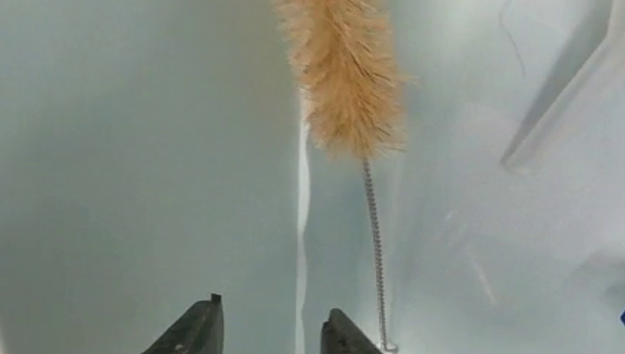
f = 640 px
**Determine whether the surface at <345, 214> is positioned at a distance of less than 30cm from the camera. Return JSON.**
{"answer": true}

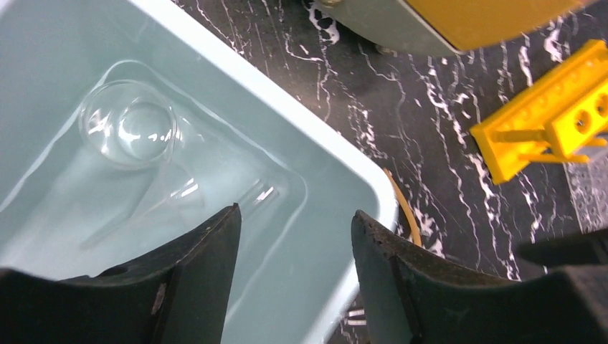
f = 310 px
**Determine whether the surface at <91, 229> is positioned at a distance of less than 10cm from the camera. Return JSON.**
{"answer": false}

